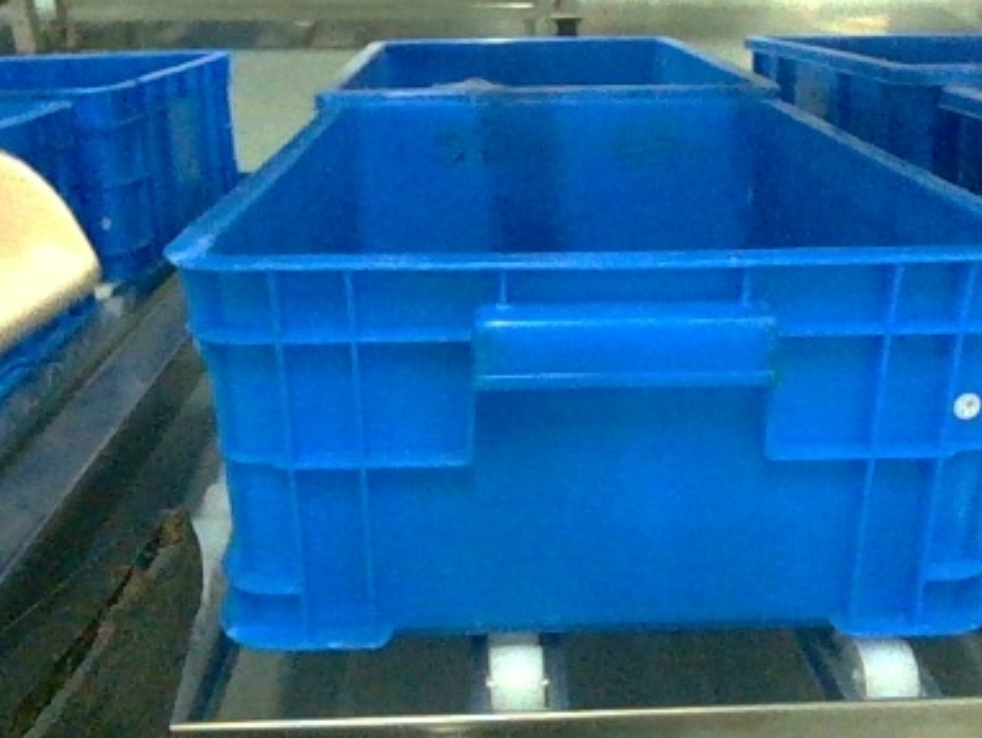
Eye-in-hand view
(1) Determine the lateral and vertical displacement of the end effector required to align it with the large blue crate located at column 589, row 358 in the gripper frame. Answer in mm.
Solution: 11 mm right and 112 mm down.
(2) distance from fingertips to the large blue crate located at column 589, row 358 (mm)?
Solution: Roughly 246 mm.
